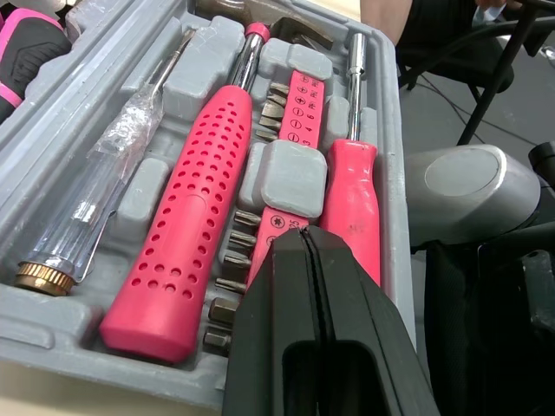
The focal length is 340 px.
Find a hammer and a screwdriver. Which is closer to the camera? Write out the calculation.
Hammer: at (288, 25), depth: about 17.6 cm
Screwdriver: at (351, 214), depth: about 11.8 cm
Compare the depths: 11.8 < 17.6
Answer: screwdriver
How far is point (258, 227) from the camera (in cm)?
11.1
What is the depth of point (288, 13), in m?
0.176
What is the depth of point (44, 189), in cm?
9.4
